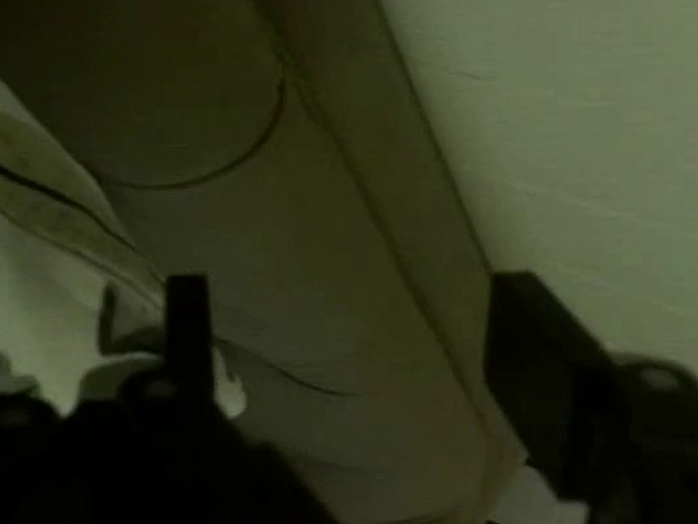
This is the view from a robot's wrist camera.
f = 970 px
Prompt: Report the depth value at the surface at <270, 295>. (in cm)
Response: That's 45.2 centimetres.

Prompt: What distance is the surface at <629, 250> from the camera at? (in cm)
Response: I'd say 53.3 centimetres.

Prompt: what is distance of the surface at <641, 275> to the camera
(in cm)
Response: 54.7 centimetres from the camera.

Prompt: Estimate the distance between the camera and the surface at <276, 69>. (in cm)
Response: Depth: 39.4 centimetres.

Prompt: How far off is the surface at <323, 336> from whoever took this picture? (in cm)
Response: 48.2 centimetres or so.

